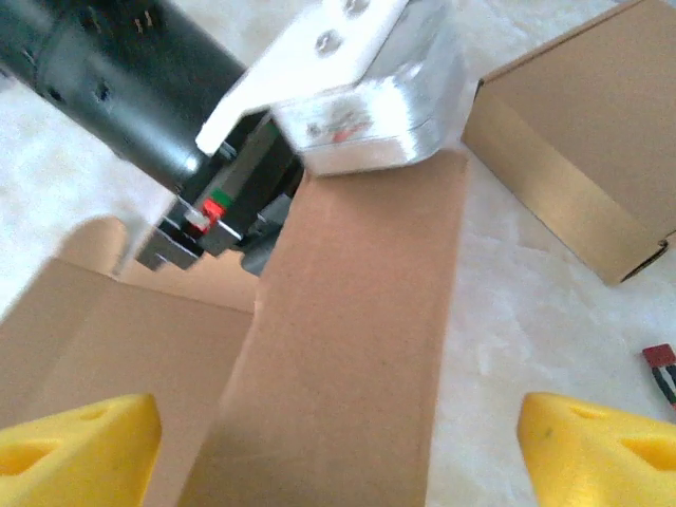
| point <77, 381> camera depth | 26 centimetres. |
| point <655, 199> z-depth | 22 centimetres. |
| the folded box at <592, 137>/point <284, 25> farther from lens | Point <284, 25>. |
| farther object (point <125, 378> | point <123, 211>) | Point <123, 211>. |
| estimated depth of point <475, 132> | 30 centimetres. |
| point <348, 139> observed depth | 11 centimetres. |
